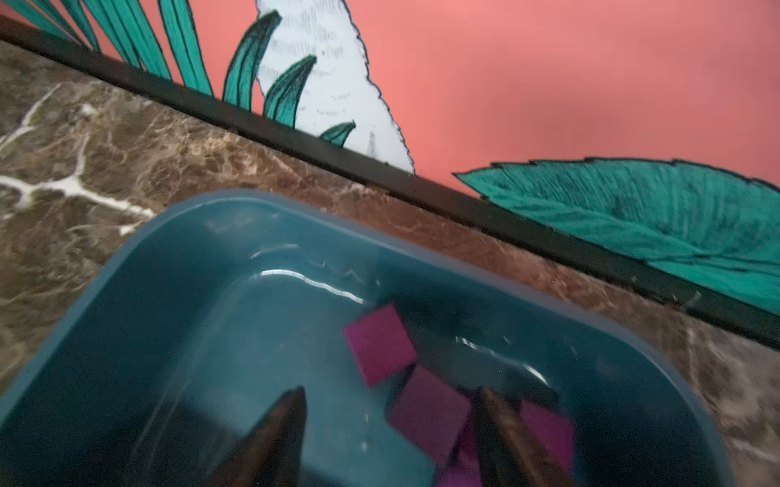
| the purple cube @ 378,337 horizontal offset from tool tip | Left 5 millimetres. |
| range to the purple brick @ 551,427 from gripper tips | 103 millimetres. |
